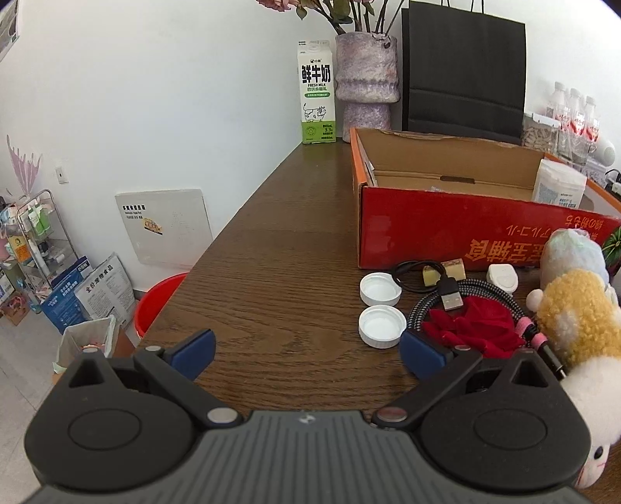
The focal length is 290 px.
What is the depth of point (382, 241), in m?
0.21
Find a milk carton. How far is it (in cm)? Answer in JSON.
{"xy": [315, 70], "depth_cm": 49.5}
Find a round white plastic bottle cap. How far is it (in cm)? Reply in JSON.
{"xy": [382, 324], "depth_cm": 17.1}
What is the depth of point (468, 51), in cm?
38.8
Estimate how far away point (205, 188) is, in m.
0.83
